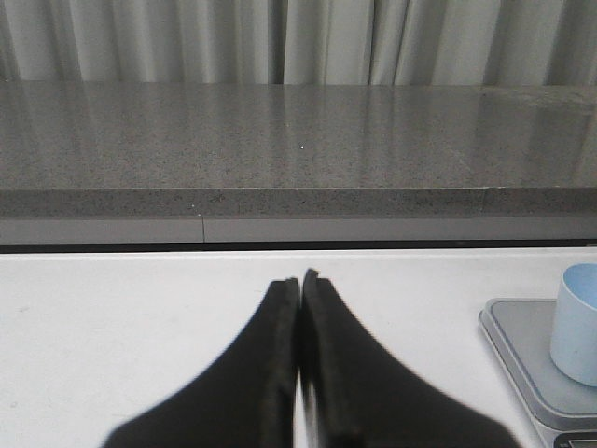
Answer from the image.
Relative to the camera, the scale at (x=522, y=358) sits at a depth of 410 mm.
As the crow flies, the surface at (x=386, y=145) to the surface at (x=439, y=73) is 579 mm.
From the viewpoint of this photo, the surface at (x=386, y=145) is 742 mm away.
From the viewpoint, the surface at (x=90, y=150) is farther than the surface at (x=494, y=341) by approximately 252 mm.
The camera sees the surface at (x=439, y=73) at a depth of 1212 mm.
